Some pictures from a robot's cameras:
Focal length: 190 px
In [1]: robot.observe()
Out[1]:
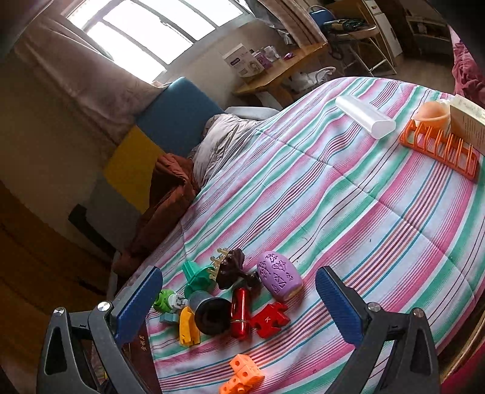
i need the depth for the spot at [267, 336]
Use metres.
approximately 0.199 m
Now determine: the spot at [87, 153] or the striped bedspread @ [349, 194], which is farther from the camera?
the spot at [87, 153]
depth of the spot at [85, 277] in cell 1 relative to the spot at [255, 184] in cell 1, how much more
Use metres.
approximately 0.687 m
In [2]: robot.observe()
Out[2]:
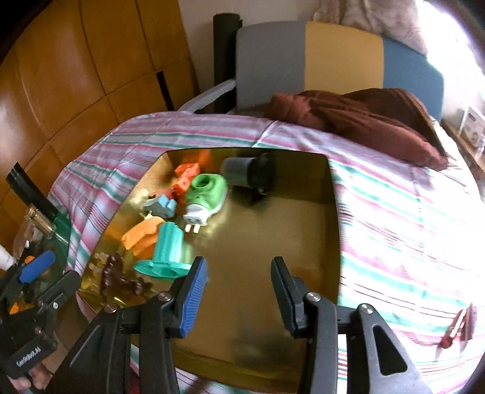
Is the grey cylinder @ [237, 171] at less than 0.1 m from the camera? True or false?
false
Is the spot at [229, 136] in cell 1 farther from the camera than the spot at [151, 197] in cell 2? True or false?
true
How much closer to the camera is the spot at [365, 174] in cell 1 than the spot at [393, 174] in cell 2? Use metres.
0.040 m
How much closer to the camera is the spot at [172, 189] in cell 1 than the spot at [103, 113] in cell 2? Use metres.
0.120 m
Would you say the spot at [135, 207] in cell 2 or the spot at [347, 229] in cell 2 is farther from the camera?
the spot at [135, 207] in cell 2
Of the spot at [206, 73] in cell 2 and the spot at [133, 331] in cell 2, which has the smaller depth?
the spot at [133, 331] in cell 2
